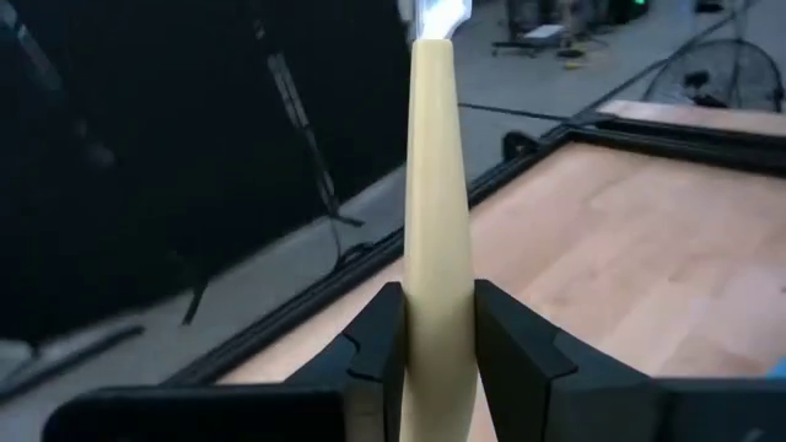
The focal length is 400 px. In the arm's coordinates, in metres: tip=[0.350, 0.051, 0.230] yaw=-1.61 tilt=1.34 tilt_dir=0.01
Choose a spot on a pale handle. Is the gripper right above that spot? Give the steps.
Pale handle: pixel (440, 387)
Spot straight below the gripper: (432, 294)
Gap right in the picture ~ -0.001 m
Gap up in the picture ~ -0.022 m
Picture right, in the arm's axes = (cos(yaw), sin(yaw)) = (cos(-1.61), sin(-1.61)) = (-0.039, -0.999)
Picture up, in the arm's axes = (-sin(yaw), cos(yaw)) = (0.999, -0.039)
Move = gap right * picture right + gap up * picture up = -0.001 * (-0.039, -0.999) + (-0.022) * (0.999, -0.039) = (-0.022, 0.002) m
Goal = tip + move = (0.350, 0.051) + (-0.022, 0.002) = (0.328, 0.053) m
Length of the move = sqrt((-0.022)**2 + 0.002**2) = 0.022 m
Lined up (within 0.02 m)? 0.022 >= 0.02, so no
